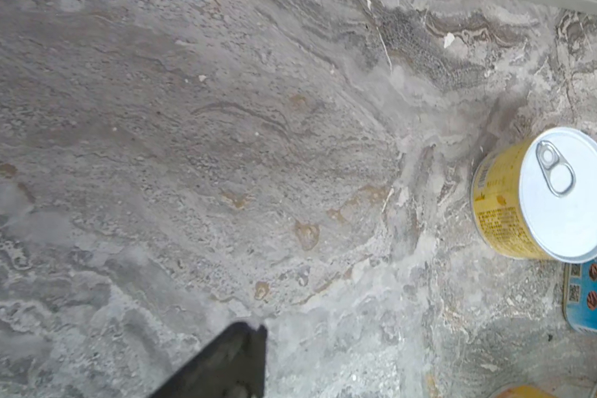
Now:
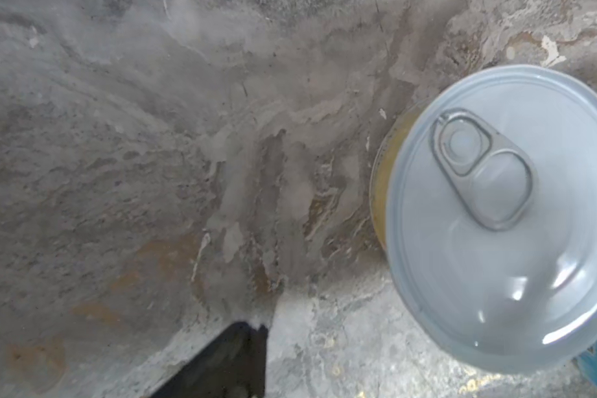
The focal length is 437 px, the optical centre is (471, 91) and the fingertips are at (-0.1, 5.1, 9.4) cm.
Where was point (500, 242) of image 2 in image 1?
[559, 201]
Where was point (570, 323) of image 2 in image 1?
[584, 247]
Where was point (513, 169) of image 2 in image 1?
[566, 172]
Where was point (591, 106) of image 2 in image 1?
out of view
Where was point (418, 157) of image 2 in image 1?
[531, 155]
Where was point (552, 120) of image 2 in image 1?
[583, 156]
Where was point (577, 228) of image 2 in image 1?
[590, 205]
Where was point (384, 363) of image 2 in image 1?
[467, 285]
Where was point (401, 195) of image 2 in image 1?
[524, 169]
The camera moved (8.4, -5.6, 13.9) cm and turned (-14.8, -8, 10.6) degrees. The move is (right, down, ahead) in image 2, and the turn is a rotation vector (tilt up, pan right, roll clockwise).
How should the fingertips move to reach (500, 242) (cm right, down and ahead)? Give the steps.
Match in image 1: (559, 201)
Lens distortion: small
With the camera's turn undone = (559, 201) rotated by (14.8, 8, -10.6) degrees = (630, 65)
Shift in y = 65 - 242 = -177 px
Pixels from centre = 65 - 91 = -26 px
Depth = (focal length * move down - pixels from centre * move ahead) / shift = (437 * (-5.6) - (-26) * 13.9) / (-177) = (-2447.2 - (-361.4)) / (-177) = -2085.8 / (-177) = 11.8 cm
Right of the camera: about 0.8 cm
Down from the camera: about 3.8 cm
Offset = (right, down, depth) - fingertips = (0.8, 3.8, 11.8) - (-0.1, 5.1, 9.4) = (0.9, -1.3, 2.4) cm
Between the fingers? no
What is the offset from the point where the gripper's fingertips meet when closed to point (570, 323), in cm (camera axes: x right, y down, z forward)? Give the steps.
Match in image 1: (584, 247)
Lens distortion: small
With the camera's turn undone = (584, 247) rotated by (14.8, 8, -10.6) degrees = (661, 104)
Shift in y = 104 - 323 = -219 px
Pixels from centre = 104 - 91 = 13 px
Depth = (focal length * move down - pixels from centre * move ahead) / shift = (437 * (-5.6) - 13 * 13.9) / (-219) = (-2447.2 - 180.7) / (-219) = -2627.9 / (-219) = 12.0 cm
Right of the camera: about 2.7 cm
Down from the camera: about 5.9 cm
Offset = (right, down, depth) - fingertips = (2.7, 5.9, 12.0) - (-0.1, 5.1, 9.4) = (2.8, 0.8, 2.6) cm
Between the fingers? no
